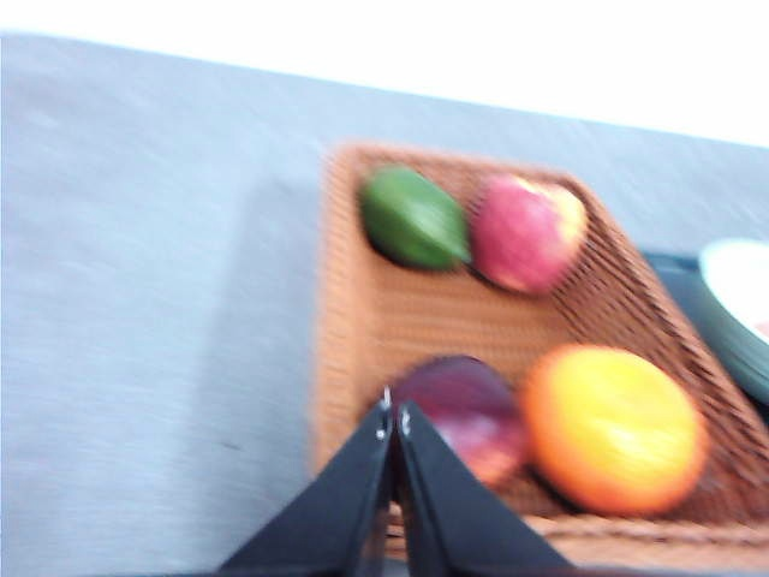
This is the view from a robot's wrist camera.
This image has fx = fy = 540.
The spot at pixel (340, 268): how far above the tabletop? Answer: About 2.5 inches
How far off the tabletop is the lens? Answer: About 9.1 inches
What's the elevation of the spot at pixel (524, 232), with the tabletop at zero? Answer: About 2.5 inches
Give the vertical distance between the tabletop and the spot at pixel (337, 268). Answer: About 2.5 inches
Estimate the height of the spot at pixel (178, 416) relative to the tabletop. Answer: About 0.0 inches
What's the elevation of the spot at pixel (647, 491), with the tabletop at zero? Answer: About 2.1 inches
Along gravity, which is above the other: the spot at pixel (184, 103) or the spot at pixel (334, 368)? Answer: The spot at pixel (334, 368)
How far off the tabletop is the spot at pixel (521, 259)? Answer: About 1.9 inches
